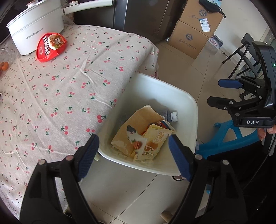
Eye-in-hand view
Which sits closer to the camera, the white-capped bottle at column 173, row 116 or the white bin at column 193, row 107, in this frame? white bin
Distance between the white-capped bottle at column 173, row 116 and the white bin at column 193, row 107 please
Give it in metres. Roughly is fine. 0.08
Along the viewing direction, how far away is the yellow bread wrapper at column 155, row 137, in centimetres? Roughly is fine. 33
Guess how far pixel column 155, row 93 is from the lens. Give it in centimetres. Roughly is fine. 31
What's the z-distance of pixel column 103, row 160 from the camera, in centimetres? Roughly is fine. 40
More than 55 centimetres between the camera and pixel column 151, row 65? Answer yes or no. No.
